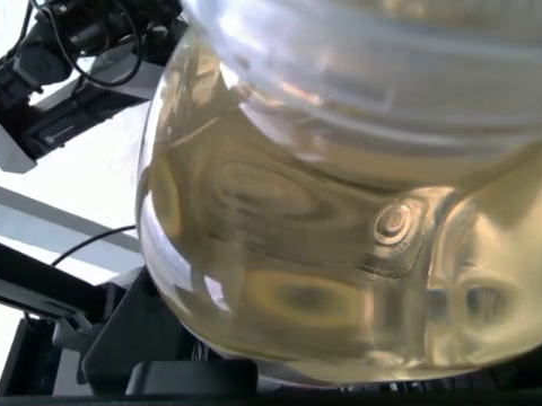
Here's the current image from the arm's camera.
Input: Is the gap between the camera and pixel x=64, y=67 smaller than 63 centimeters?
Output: Yes.
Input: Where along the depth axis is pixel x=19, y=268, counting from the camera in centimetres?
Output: 26.6
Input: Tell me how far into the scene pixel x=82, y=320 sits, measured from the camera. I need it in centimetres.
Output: 31.2
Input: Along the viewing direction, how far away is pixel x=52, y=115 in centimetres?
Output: 52.7
